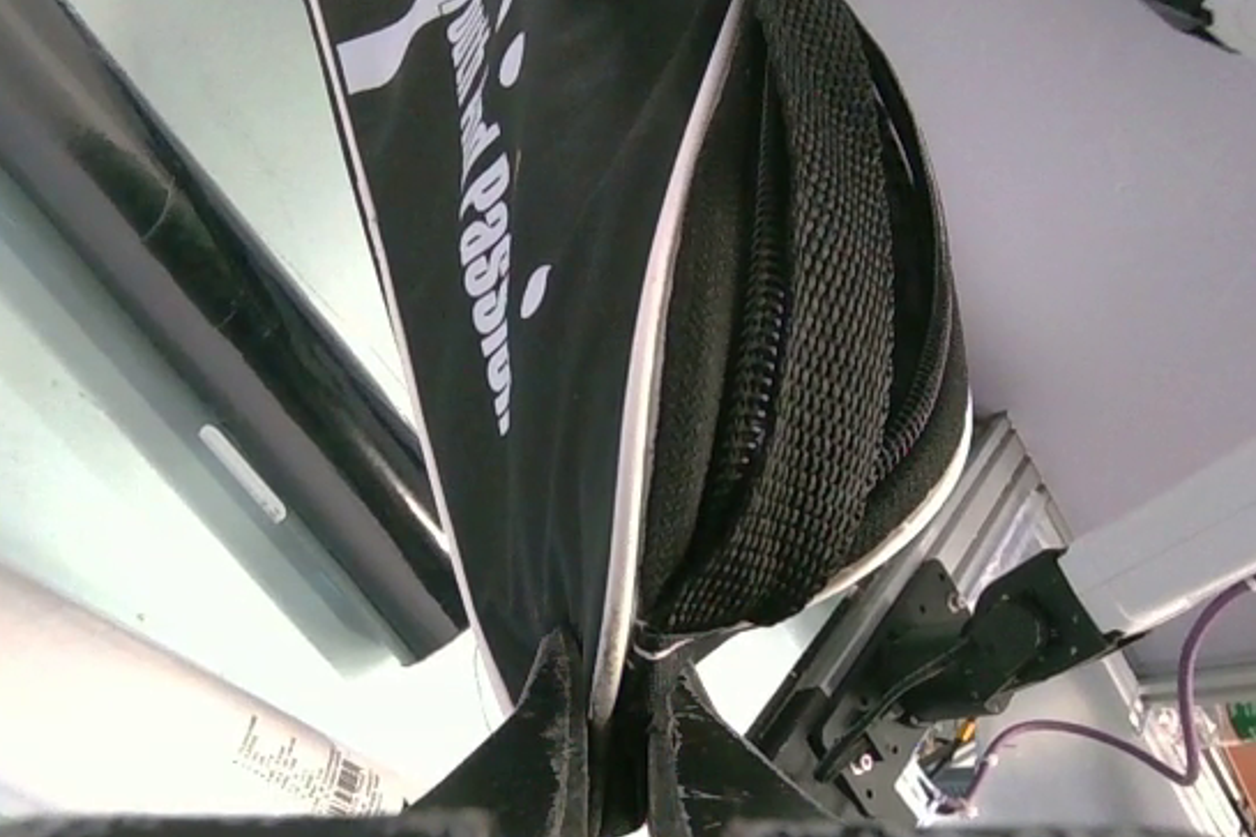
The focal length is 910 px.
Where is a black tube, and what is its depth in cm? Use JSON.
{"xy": [12, 61], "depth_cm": 29.5}
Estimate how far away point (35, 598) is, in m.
0.265
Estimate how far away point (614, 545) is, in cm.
12.5
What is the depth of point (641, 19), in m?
0.156
